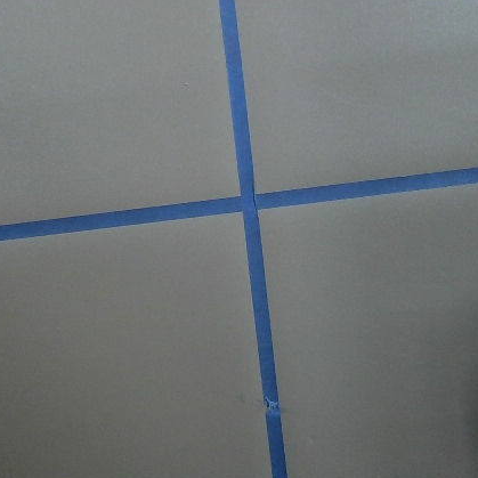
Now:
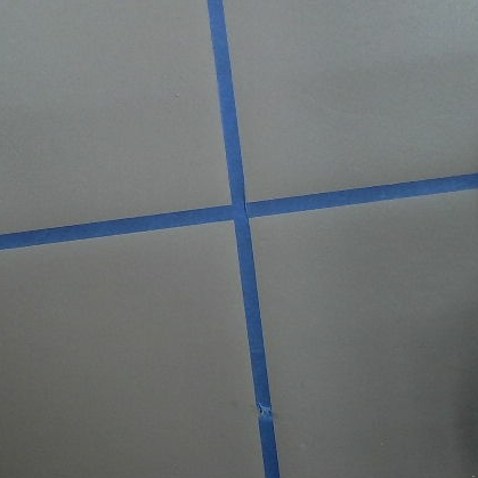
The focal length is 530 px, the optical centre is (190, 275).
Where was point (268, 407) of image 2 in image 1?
[276, 402]
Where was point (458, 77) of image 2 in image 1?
[471, 67]
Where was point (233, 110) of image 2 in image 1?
[242, 99]
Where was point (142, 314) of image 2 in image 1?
[148, 306]
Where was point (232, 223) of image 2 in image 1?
[240, 214]
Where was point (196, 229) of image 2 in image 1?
[204, 221]
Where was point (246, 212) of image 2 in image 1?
[255, 204]
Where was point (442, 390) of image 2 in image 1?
[451, 386]
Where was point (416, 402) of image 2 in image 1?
[426, 397]
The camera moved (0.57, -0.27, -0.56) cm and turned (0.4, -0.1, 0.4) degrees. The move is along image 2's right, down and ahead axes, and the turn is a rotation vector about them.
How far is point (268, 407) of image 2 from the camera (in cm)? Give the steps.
Match in image 1: (276, 402)
Lens distortion: small
Corrected for the turn = (276, 402) rotated by (-0.4, 0.1, -0.4) degrees = (278, 405)
Shift in x = 278 - 268 = 10 px
Pixels from centre = 278 - 190 = 88 px
Depth = (focal length × move right - pixels from centre × move ahead) / shift = (530 × 0.57 - 88 × (-0.56)) / 10 = (302.1 - (-49.28)) / 10 = 351.38 / 10 = 35.1 cm
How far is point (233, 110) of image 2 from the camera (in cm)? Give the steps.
Match in image 1: (242, 99)
Lens distortion: small
Corrected for the turn = (242, 99) rotated by (-0.4, 0.1, -0.4) degrees = (242, 103)
Shift in x = 242 - 233 = 9 px, too small to triangulate
Estimated depth ≈ 34.3 cm
